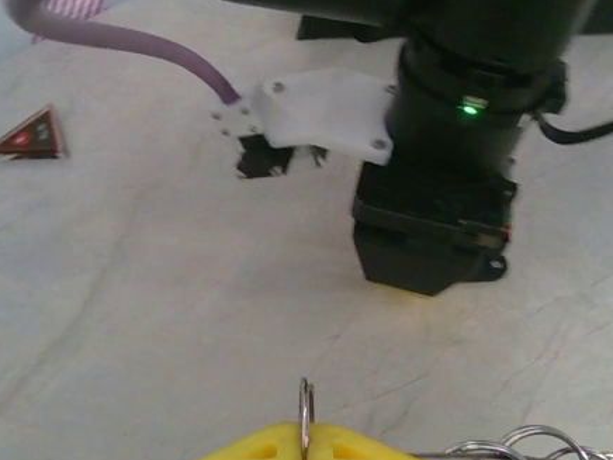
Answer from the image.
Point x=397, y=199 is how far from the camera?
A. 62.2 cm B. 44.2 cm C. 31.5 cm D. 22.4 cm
D.
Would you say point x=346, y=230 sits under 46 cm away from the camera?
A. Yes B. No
A.
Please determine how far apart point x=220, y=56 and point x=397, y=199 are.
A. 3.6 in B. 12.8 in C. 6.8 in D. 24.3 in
B.
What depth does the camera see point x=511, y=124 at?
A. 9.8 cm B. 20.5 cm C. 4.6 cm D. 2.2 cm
B.
